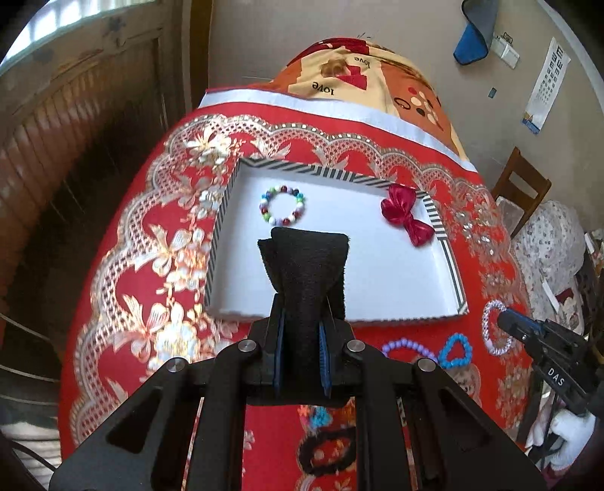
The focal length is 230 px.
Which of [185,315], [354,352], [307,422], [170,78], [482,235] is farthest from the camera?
[170,78]

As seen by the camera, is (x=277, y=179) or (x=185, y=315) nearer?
(x=185, y=315)

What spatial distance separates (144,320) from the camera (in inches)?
8.16

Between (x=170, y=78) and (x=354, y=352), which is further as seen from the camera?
(x=170, y=78)

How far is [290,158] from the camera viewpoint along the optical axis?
37.8 centimetres

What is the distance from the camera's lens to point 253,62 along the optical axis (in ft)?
1.87

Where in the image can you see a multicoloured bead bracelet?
[283,205]

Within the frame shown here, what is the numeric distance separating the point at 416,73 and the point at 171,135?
27.95 inches

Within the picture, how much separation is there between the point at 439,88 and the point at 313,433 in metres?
0.96

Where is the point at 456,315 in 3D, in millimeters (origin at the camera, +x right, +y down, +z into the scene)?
(204, 89, 243)

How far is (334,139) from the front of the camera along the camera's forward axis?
398mm

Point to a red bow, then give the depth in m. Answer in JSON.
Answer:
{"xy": [406, 215], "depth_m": 0.338}

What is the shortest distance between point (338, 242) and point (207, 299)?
0.472 feet

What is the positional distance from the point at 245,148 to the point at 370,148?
23.5 centimetres

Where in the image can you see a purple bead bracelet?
(406,346)

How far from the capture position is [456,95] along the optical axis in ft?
1.83

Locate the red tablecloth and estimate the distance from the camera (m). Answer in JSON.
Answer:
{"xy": [124, 264], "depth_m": 0.233}

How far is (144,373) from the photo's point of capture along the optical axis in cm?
17.7

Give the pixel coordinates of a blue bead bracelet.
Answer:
[455,350]

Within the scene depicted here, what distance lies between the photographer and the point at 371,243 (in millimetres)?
319

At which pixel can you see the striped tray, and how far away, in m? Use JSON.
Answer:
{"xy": [451, 264], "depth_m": 0.296}

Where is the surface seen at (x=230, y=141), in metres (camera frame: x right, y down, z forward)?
(-0.121, -0.188, 0.372)

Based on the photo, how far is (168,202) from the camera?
0.29 m
